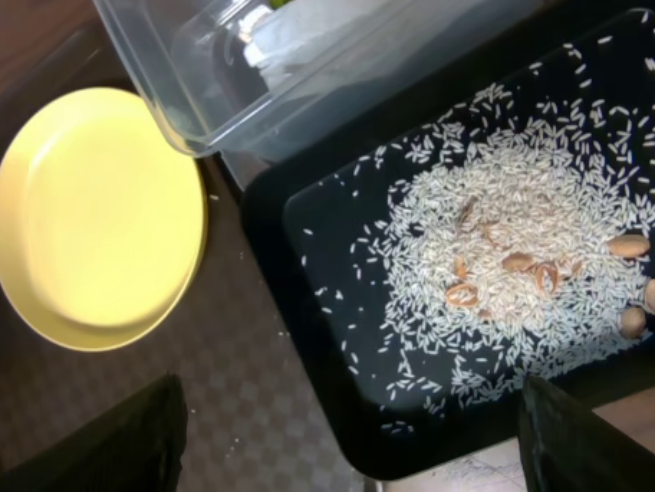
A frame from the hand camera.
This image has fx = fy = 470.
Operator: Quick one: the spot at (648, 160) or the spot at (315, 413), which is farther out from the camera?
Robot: spot at (315, 413)
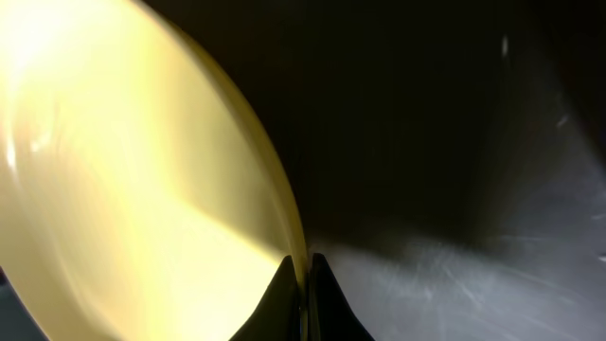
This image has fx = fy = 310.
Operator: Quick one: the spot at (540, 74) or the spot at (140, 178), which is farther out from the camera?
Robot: spot at (140, 178)
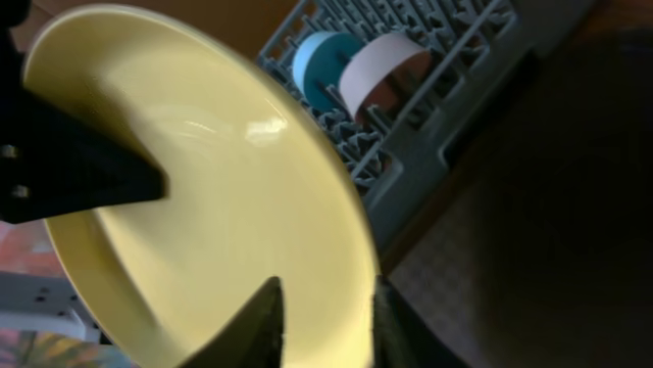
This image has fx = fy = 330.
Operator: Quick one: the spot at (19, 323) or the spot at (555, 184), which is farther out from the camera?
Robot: spot at (19, 323)
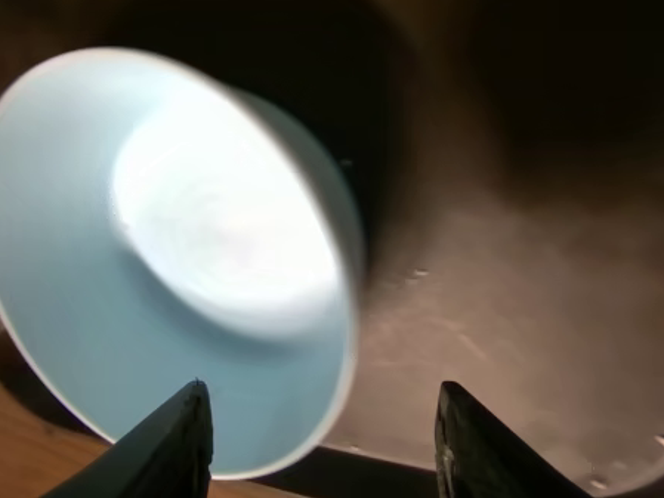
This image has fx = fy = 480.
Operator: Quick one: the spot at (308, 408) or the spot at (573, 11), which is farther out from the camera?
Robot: spot at (308, 408)
